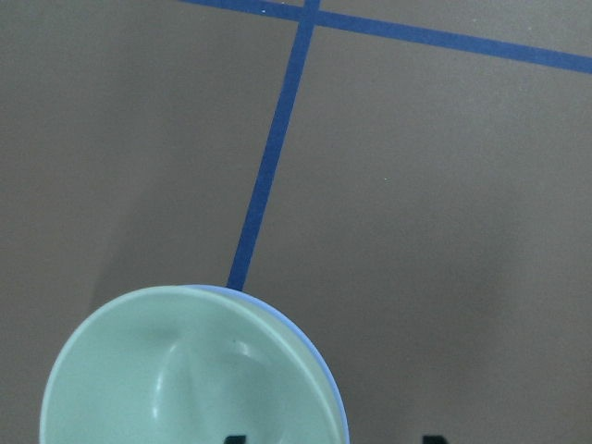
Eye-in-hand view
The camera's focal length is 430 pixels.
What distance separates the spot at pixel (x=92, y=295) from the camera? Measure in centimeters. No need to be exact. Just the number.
25

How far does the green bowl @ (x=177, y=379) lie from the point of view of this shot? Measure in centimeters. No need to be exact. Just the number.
23

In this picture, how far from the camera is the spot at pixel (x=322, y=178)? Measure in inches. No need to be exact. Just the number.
10

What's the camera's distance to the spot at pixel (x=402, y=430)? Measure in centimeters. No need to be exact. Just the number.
23

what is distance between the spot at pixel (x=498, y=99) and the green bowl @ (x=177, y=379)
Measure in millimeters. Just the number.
239

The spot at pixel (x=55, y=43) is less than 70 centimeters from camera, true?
yes

